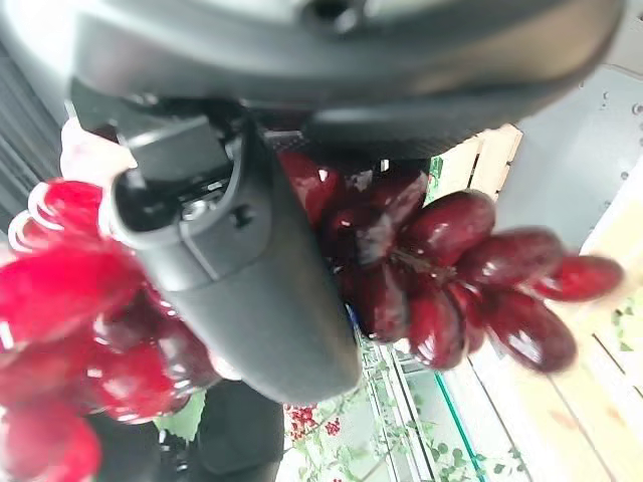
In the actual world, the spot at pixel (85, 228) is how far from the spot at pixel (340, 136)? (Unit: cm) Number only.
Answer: 8
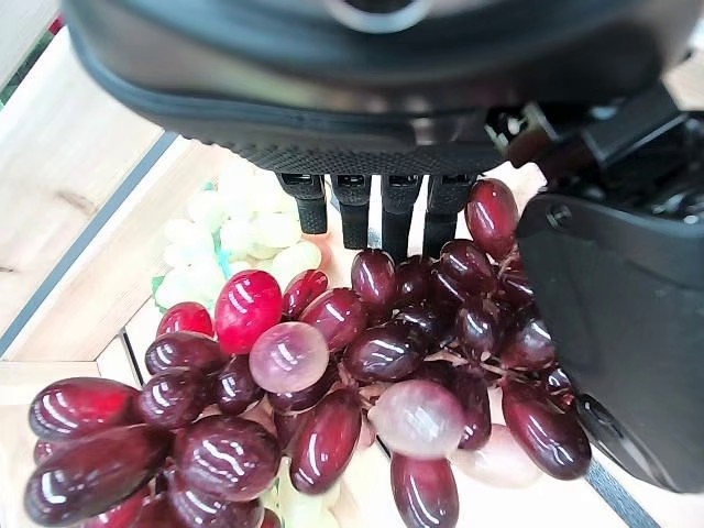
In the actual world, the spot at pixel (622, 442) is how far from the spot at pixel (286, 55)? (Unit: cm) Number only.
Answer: 10
